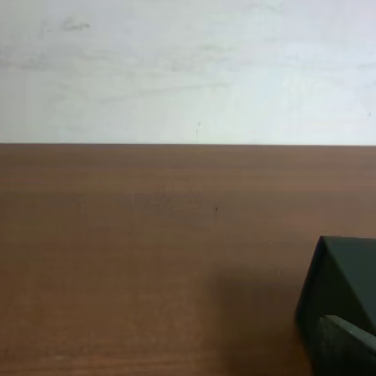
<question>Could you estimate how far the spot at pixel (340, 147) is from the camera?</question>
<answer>~0.684 metres.</answer>
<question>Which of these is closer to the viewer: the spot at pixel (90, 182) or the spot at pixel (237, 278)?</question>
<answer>The spot at pixel (237, 278).</answer>
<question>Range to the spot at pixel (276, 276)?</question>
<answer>~0.387 metres.</answer>
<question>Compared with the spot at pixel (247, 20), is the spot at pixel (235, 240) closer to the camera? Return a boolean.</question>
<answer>True</answer>
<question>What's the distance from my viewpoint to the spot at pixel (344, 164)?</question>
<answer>~0.626 metres.</answer>
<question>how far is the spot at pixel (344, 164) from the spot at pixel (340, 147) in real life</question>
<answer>~0.067 metres.</answer>
